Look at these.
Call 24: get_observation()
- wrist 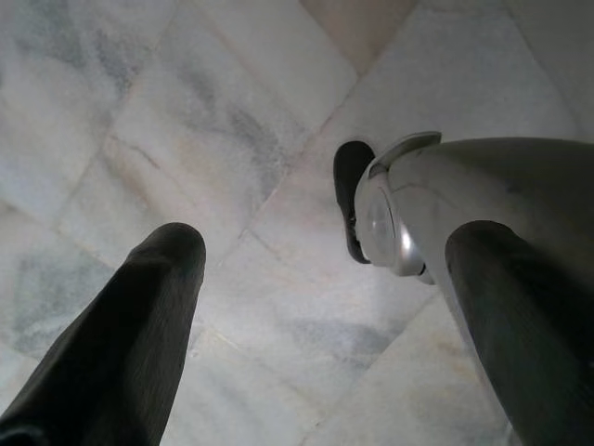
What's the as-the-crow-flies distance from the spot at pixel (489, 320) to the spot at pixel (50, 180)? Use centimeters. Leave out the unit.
70.7
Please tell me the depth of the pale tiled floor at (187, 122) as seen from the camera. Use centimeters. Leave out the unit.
58.4
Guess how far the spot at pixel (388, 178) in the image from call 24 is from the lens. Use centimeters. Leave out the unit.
25.2
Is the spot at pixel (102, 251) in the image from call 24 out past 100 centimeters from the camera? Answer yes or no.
no
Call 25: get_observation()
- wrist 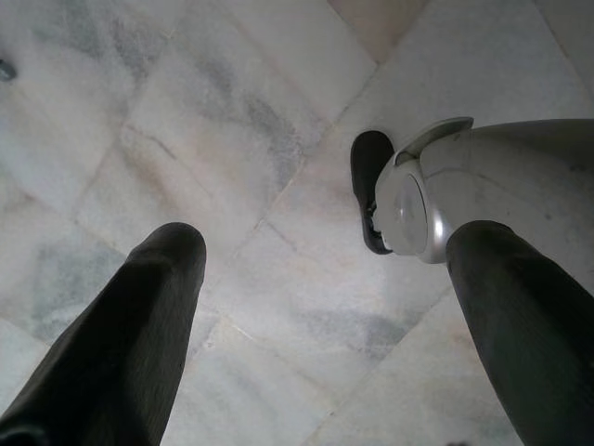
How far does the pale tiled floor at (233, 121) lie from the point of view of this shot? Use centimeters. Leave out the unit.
58.2
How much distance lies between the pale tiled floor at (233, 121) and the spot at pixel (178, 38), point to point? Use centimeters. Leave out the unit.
14.5
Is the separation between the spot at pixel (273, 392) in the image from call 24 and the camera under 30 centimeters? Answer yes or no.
no
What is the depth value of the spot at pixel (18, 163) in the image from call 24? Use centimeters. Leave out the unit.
61.5
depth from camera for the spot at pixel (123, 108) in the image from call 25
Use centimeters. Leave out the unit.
59.1
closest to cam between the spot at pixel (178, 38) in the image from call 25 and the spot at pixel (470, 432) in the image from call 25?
spot at pixel (178, 38) in the image from call 25
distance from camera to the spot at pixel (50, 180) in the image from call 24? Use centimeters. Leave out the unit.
61.7
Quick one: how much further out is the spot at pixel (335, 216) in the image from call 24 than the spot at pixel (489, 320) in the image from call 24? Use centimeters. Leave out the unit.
52.0
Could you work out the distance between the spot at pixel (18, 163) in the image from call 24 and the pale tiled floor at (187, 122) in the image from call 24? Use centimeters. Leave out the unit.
29.5
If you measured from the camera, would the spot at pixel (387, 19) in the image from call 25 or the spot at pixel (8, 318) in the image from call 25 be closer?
spot at pixel (387, 19) in the image from call 25
